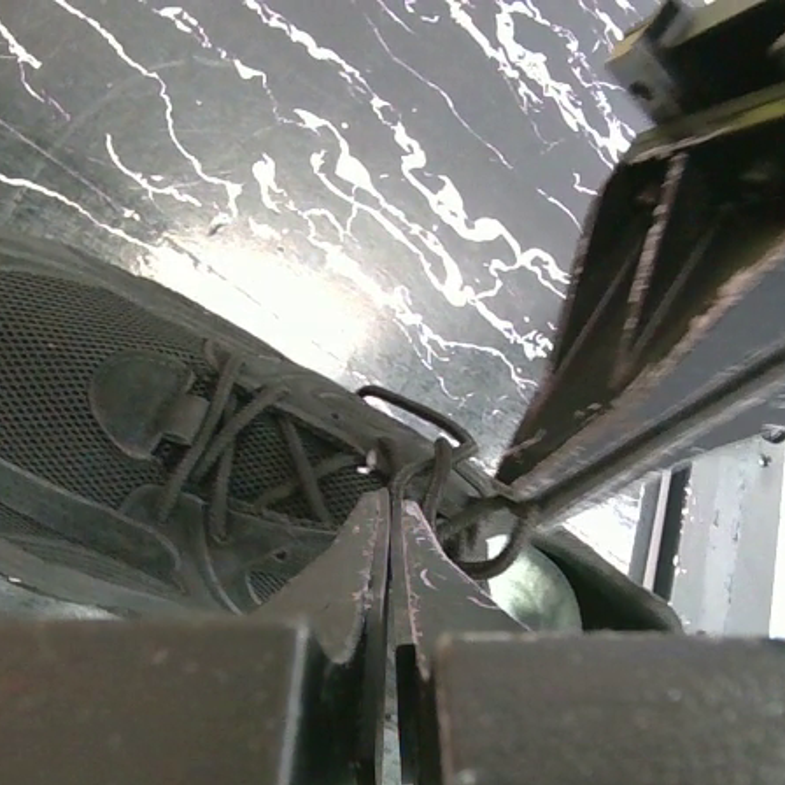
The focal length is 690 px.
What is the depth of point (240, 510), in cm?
17.1
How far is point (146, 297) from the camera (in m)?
0.20
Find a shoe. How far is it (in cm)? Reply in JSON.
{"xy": [118, 451], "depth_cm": 16.6}
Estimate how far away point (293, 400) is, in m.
0.19
